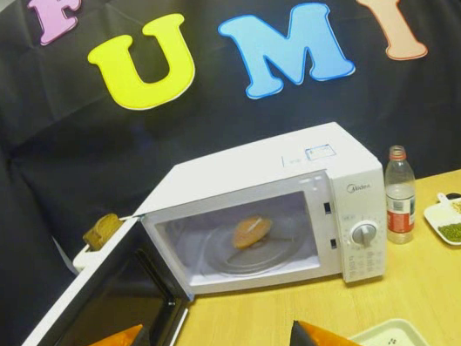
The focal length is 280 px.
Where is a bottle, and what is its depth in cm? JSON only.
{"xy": [398, 171], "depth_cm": 42.7}
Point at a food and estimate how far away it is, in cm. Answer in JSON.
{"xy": [251, 230], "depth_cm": 62.9}
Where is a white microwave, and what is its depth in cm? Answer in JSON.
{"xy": [297, 182], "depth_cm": 39.6}
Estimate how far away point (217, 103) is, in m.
0.718
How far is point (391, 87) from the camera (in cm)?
61.0
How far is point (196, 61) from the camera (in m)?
0.669
